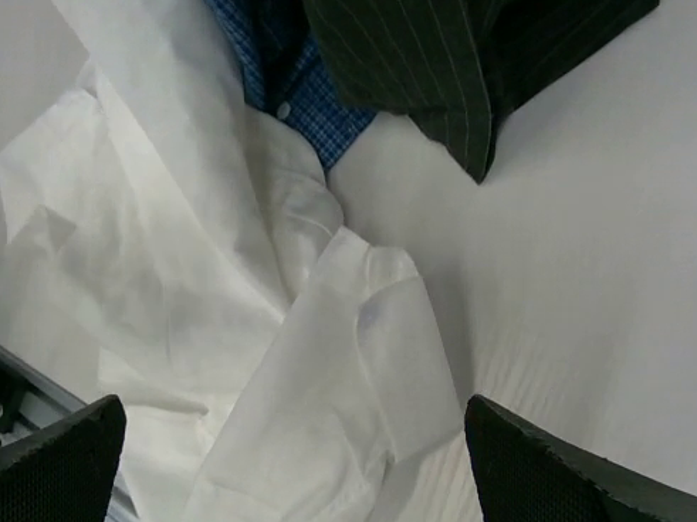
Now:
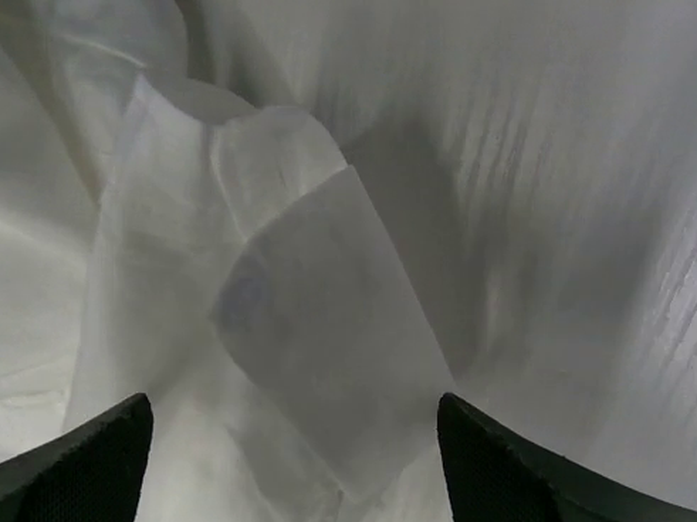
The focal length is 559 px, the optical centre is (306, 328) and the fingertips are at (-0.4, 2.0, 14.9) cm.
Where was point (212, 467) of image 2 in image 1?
[319, 429]
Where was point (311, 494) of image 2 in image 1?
[374, 448]
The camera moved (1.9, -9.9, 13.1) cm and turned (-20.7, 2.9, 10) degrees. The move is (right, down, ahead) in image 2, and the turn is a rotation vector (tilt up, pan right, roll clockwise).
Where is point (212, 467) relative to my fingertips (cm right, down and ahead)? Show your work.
In image 1: (319, 429)
Lens distortion: small
With the camera's turn undone = (319, 429) rotated by (20.7, -2.9, -10) degrees = (290, 224)
Disparity in y = 224 - 467 = -243 px
Pixels from centre = 224 - 328 = -104 px
Depth = (focal length * move down - pixels from centre * move ahead) / disparity = (559 * (-9.9) - (-104) * 13.1) / (-243) = (-5534.1 - (-1362.4)) / (-243) = -4171.7 / (-243) = 17.2 cm
Right of the camera = (x - centre x) * depth / focal length = (212 - 306) * 17.2 / 559 = -2.9 cm
Down from the camera = (y - centre y) * depth / focal length = (467 - 328) * 17.2 / 559 = 4.3 cm
Offset = (right, down, depth) - fingertips = (-2.9, 4.3, 17.2) - (-0.4, 2.0, 14.9) = (-2.5, 2.3, 2.3) cm
Between the fingers? no
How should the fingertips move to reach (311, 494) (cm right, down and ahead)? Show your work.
In image 1: (374, 448)
Lens distortion: small
With the camera's turn undone = (374, 448) rotated by (20.7, -2.9, -10) degrees = (347, 233)
Disparity in y = 233 - 494 = -261 px
Pixels from centre = 233 - 328 = -95 px
Depth = (focal length * move down - pixels from centre * move ahead) / disparity = (559 * (-9.9) - (-95) * 13.1) / (-261) = (-5534.1 - (-1244.5)) / (-261) = -4289.6 / (-261) = 16.4 cm
Right of the camera = (x - centre x) * depth / focal length = (311 - 306) * 16.4 / 559 = 0.1 cm
Down from the camera = (y - centre y) * depth / focal length = (494 - 328) * 16.4 / 559 = 4.9 cm
Offset = (right, down, depth) - fingertips = (0.1, 4.9, 16.4) - (-0.4, 2.0, 14.9) = (0.5, 2.9, 1.5) cm
Between the fingers? no
